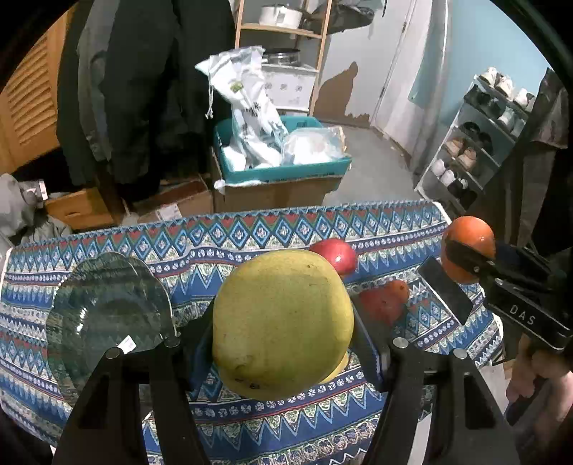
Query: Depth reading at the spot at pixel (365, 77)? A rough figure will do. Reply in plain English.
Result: 128 centimeters.
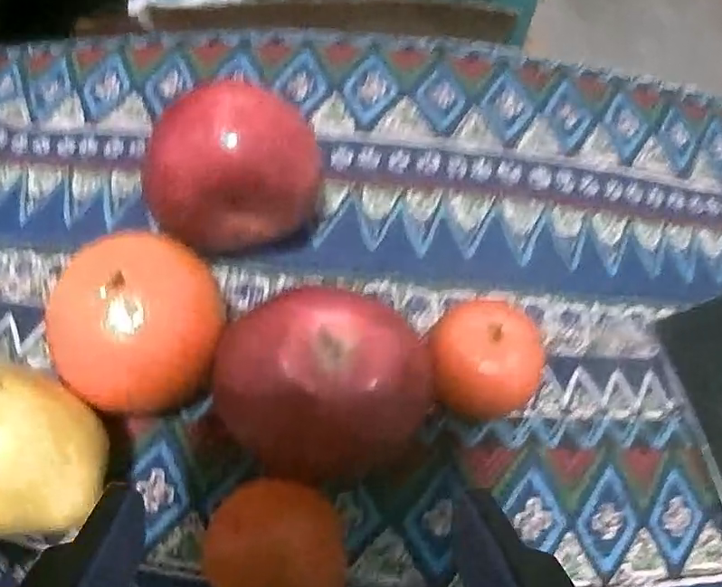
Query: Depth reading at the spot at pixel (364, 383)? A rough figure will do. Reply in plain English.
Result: 16 centimeters.
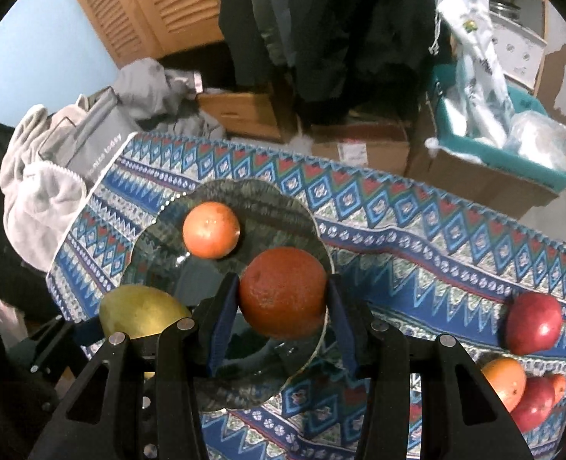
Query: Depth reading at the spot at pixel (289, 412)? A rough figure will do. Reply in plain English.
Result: 17 centimeters.
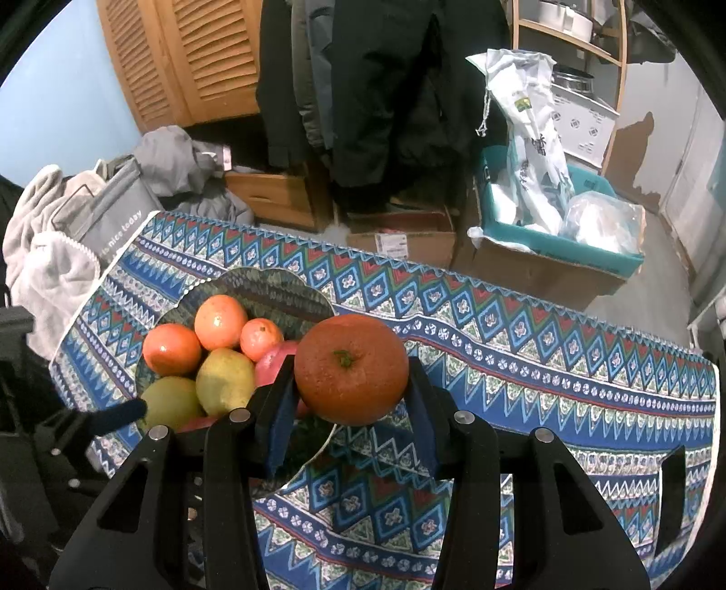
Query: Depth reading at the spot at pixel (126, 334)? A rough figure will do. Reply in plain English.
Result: 32 centimeters.
